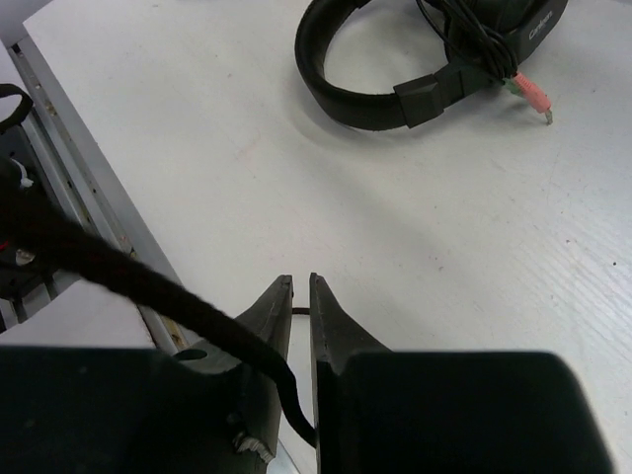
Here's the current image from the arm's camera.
**Question:** the camera and the surface at x=319, y=162 more than 60 centimeters apart? Answer yes or no.
**Answer:** no

**Question:** Judging from the image, how far is the surface at x=186, y=181 from the surface at x=364, y=222 in cm? Roughly is fine. Just the number.
**Answer:** 15

**Question:** Estimate the real-world distance between the surface at x=510, y=123 and the surface at x=319, y=162. (Unit: cm) Roughly is fine. Just the number.
**Answer:** 13

**Question:** How much distance separates the camera from the surface at x=346, y=100 in cm? Roughly is fine. Just the number.
**Answer:** 25

**Question:** Identify whichever of the surface at x=610, y=224 and the surface at x=60, y=210 lies farther from the camera.
**Answer:** surface at x=60, y=210

**Question:** I'd like the distance from the camera to the surface at x=510, y=123. (Unit: cm) Roughly is fine. Just the number.
**Answer:** 26

**Question:** what is distance of the surface at x=364, y=222 to the camera
(Unit: cm) Roughly is fine. Just the number.
**Answer:** 25

